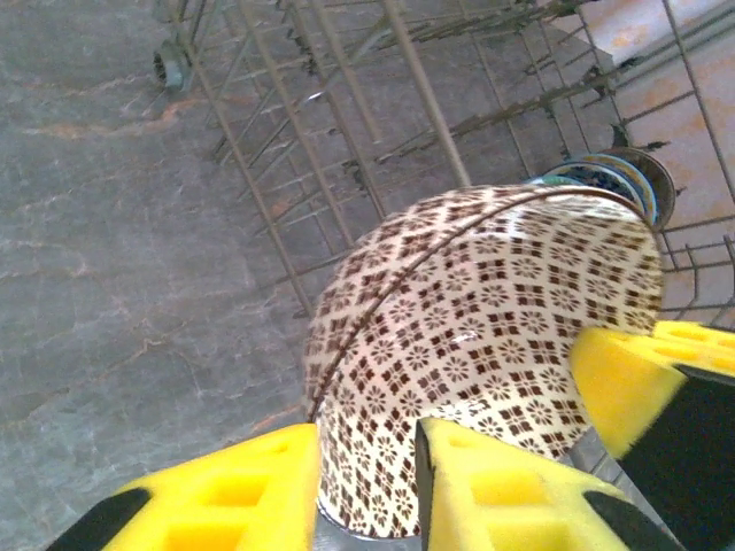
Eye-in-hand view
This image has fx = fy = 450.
distance from camera to the spot at x=248, y=338 (centimeters)?
36.2 centimetres
Is the spot at x=59, y=31 less than 50 centimetres away from where the picture was taken? Answer yes or no.
yes
the depth at the spot at x=315, y=230 (centimeters)?
40.7 centimetres
From the camera, how far is the spot at x=291, y=313 (centimeters)?
38.3 centimetres
How far does the camera sit from the spot at x=419, y=312 (centimeters)?
15.7 centimetres
How far does the spot at x=295, y=402 lie from the point of view of this shot (centimeters)?
37.3 centimetres
How far away from the viewer does the spot at x=366, y=375 sit (centimeters)?
15.1 centimetres
How far does the spot at x=419, y=312 sit from the spot at x=291, y=313 (centimeters)?
24.1 centimetres
